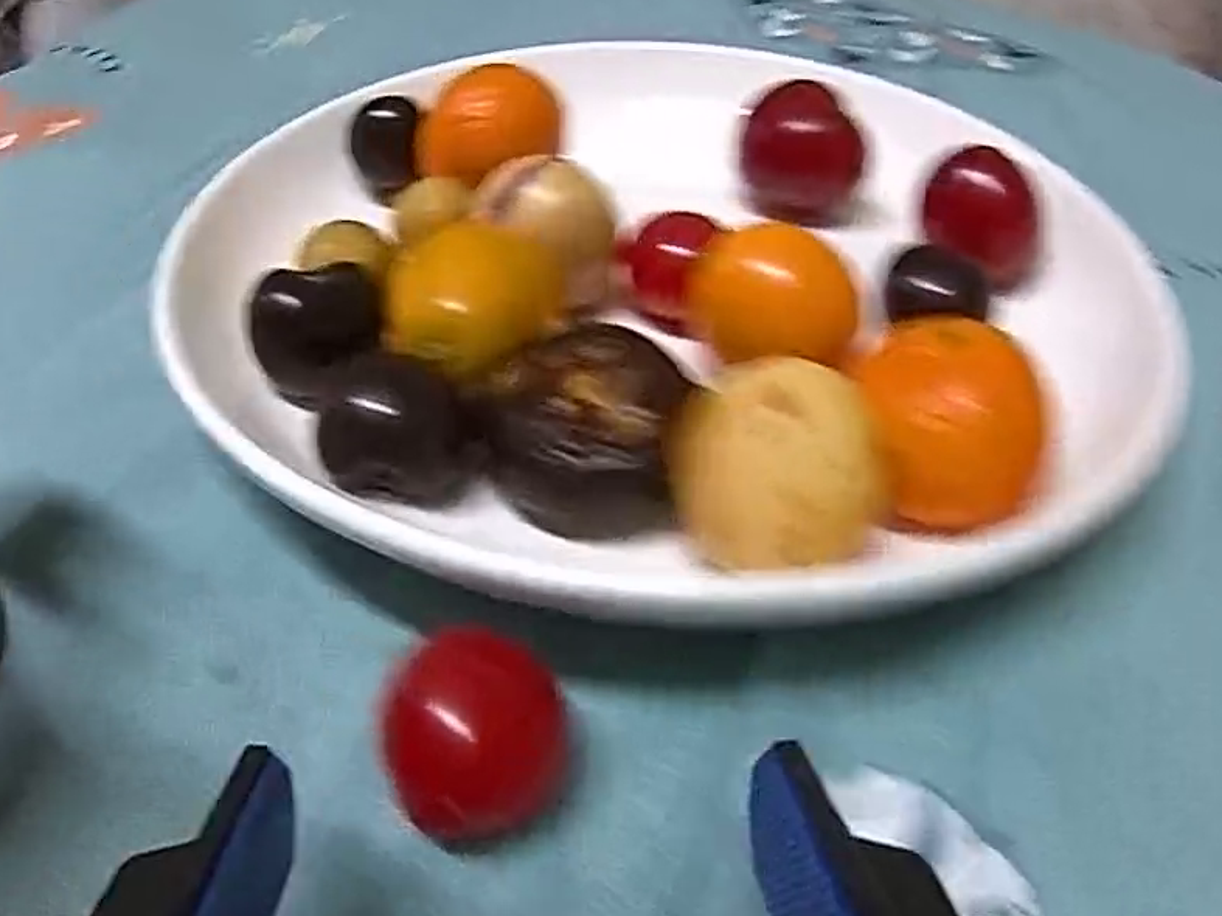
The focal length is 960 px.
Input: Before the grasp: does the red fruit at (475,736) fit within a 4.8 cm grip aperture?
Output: yes
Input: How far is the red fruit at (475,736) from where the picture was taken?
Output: 13.7 cm
